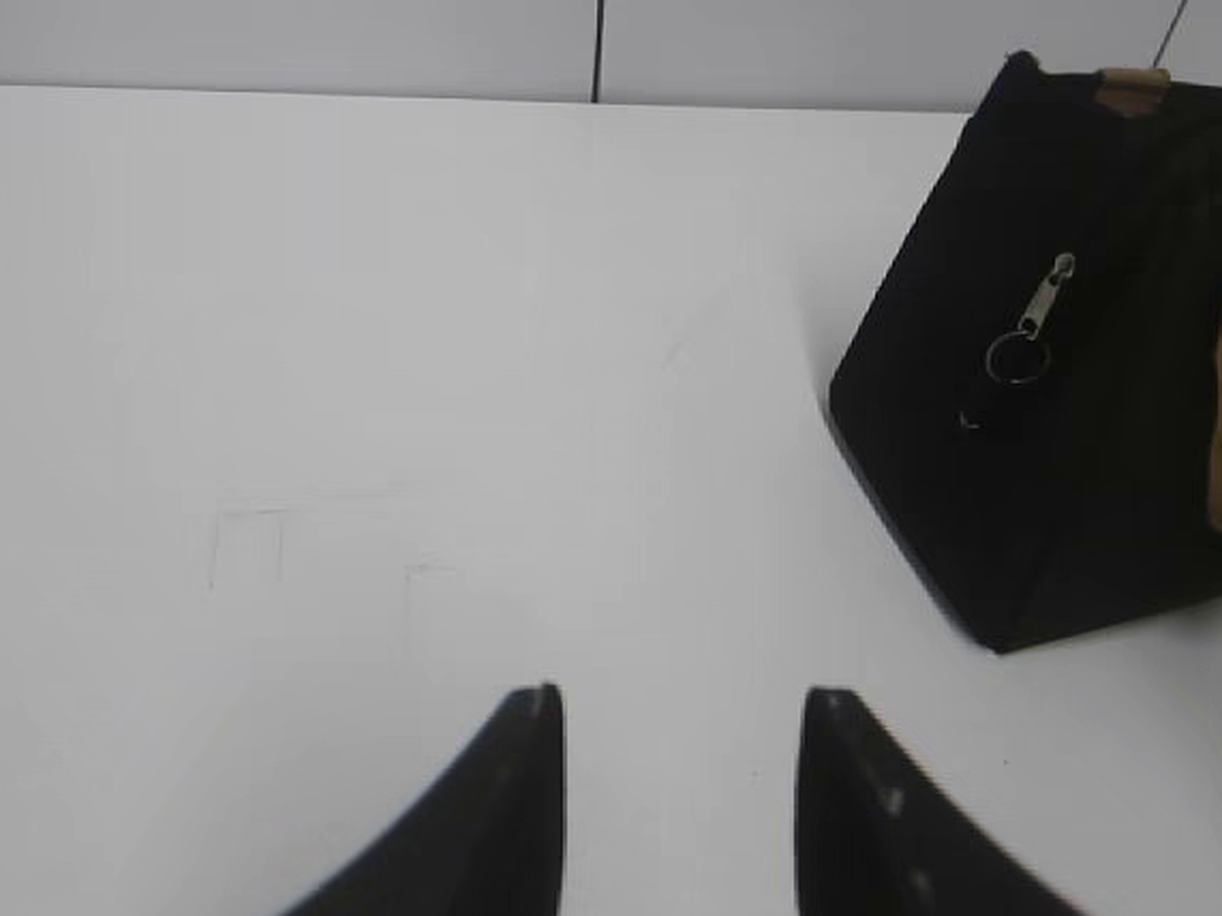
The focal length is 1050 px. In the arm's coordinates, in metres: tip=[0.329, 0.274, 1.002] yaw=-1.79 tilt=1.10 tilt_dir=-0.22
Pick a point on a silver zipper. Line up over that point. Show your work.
Silver zipper: at (1036, 311)
Going straight down, the gripper lands: below the picture
Offset right in the picture ≈ 0.129 m
Offset up in the picture ≈ 0.241 m
Picture right, in the arm's axes = (cos(yaw), sin(yaw)) = (cos(-1.79), sin(-1.79)) = (-0.217, -0.976)
Picture up, in the arm's axes = (-sin(yaw), cos(yaw)) = (0.976, -0.217)
Move = offset right * picture right + offset up * picture up = 0.129 * (-0.217, -0.976) + 0.241 * (0.976, -0.217) = (0.207, -0.178) m
Goal = tip + move = (0.329, 0.274) + (0.207, -0.178) = (0.536, 0.096) m
Length of the move = sqrt(0.207^2 + (-0.178)^2) = 0.273 m
Lined up before moving (within 0.02 m)? 0.273 >= 0.02, so no
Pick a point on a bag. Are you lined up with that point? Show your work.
Bag: at (1090, 429)
Going straight down, the gripper lands: below the picture
Offset right in the picture ≈ 0.142 m
Offset up in the picture ≈ 0.200 m
Picture right, in the arm's axes = (cos(yaw), sin(yaw)) = (cos(-1.79), sin(-1.79)) = (-0.217, -0.976)
Picture up, in the arm's axes = (-sin(yaw), cos(yaw)) = (0.976, -0.217)
Move = offset right * picture right + offset up * picture up = 0.142 * (-0.217, -0.976) + 0.200 * (0.976, -0.217) = (0.164, -0.182) m
Goal = tip + move = (0.329, 0.274) + (0.164, -0.182) = (0.493, 0.092) m
Length of the move = sqrt(0.164^2 + (-0.182)^2) = 0.245 m
Lined up (within 0.02 m)? 0.245 >= 0.02, so no
